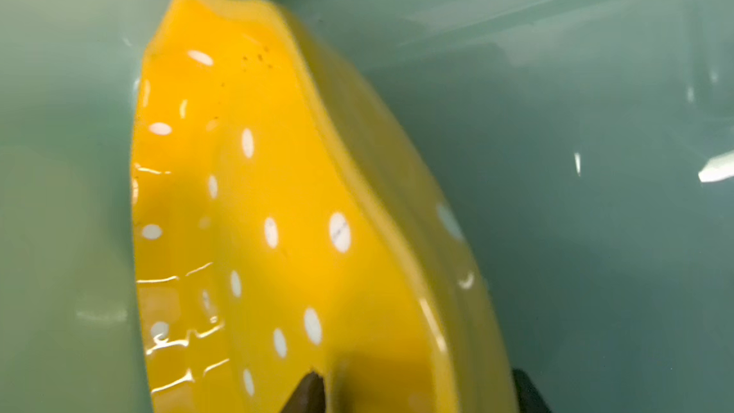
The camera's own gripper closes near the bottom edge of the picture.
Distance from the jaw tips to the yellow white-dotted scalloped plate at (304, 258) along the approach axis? Looks like 2 centimetres.
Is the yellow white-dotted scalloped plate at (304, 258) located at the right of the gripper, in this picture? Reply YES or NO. NO
